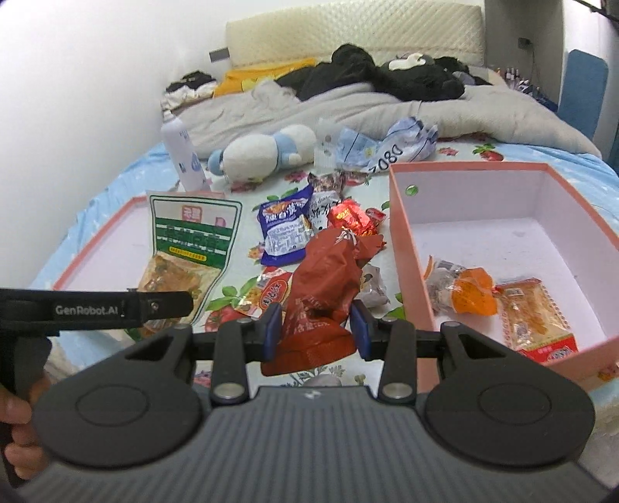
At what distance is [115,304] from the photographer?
0.117 meters

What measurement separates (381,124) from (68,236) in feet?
3.179

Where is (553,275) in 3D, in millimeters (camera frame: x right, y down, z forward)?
(368, 55, 325)

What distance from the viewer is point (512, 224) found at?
0.426 metres

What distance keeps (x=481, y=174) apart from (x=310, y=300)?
0.401 meters

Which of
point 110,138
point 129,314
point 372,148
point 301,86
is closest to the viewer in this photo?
point 129,314

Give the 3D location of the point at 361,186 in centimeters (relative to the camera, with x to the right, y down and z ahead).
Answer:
(9.6, -10.9, 57.6)

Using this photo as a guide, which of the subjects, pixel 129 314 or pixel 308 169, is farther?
pixel 308 169

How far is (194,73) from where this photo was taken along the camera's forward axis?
1.802 m

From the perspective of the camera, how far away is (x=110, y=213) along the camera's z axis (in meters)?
0.685

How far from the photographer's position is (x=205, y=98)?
5.386 feet

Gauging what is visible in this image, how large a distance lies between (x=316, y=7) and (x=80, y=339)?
2.043 meters

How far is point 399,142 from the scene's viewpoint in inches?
22.76

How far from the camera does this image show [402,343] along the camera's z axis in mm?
80

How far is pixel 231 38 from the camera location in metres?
1.614

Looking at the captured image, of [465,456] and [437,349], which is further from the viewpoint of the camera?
[437,349]

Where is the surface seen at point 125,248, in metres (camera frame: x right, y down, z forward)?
(-0.412, 0.018, 0.532)

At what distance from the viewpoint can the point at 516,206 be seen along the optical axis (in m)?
0.420

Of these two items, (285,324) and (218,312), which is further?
(218,312)

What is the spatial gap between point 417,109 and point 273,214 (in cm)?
51.3

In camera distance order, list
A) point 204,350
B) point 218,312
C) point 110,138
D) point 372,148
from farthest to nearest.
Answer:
point 110,138 > point 372,148 > point 218,312 > point 204,350

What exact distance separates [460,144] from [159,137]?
1.834 m

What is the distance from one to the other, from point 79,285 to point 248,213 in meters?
0.413
